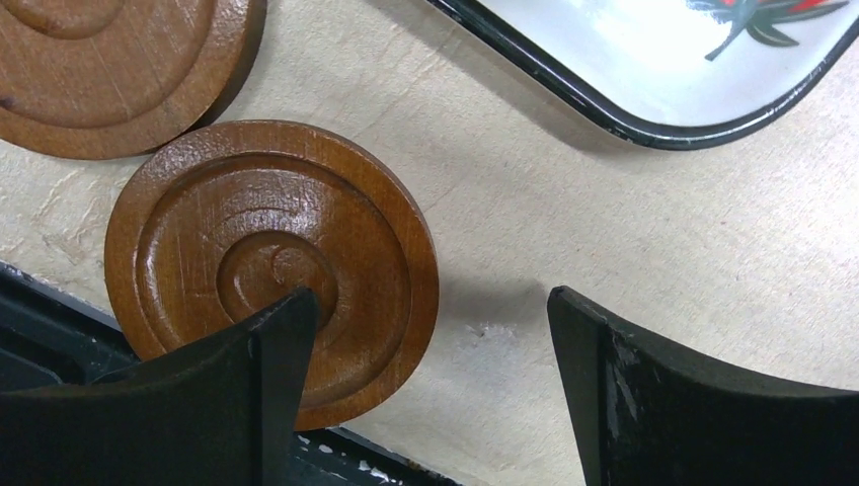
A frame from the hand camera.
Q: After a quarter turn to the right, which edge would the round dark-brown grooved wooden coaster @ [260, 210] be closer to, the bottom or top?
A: Top.
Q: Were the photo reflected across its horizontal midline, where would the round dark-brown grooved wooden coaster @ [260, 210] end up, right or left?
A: Left.
